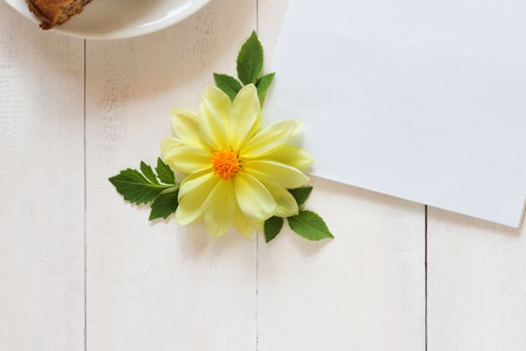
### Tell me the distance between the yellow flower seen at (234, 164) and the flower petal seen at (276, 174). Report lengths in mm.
23 mm

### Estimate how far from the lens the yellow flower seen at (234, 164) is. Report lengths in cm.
59.3 cm

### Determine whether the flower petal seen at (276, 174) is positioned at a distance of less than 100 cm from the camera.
Yes

